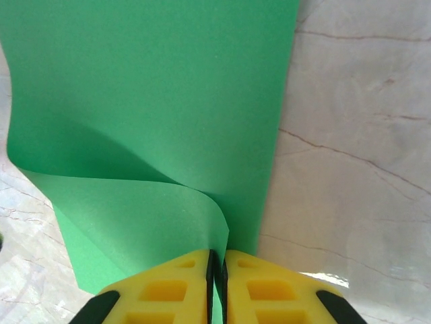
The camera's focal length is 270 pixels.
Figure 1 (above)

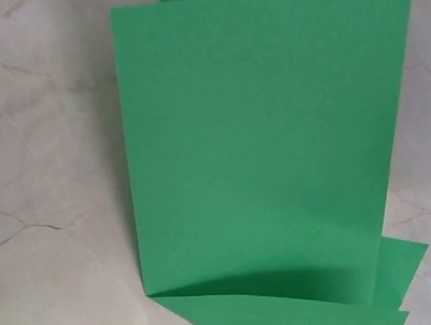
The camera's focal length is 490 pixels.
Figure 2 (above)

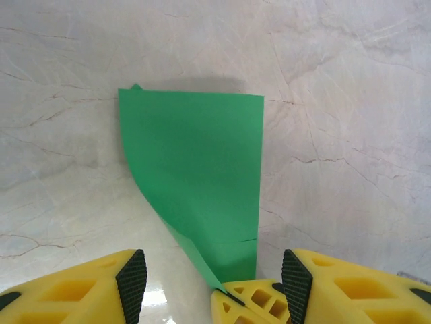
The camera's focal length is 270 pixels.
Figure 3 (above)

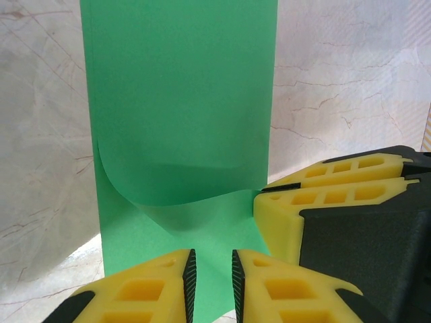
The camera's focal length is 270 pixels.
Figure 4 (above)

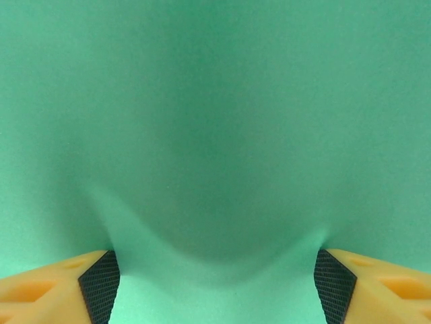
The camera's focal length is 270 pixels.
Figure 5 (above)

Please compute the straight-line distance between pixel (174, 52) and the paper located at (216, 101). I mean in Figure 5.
0.6 inches

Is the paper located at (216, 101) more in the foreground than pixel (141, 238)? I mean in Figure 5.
yes

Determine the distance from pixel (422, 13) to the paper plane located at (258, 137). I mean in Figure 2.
7.7 inches

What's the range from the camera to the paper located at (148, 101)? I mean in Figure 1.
3.0 inches

